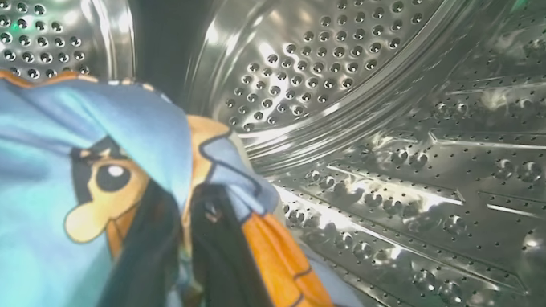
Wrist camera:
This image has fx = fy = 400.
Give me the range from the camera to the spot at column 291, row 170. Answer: Depth: 378 mm.
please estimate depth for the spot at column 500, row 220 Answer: 277 mm, roughly.
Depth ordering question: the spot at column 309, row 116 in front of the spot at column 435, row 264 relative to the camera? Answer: no
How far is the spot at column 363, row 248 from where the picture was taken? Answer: About 320 mm from the camera.
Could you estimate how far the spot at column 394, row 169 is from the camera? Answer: Depth: 338 mm.
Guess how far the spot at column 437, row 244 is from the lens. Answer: It's about 296 mm away.
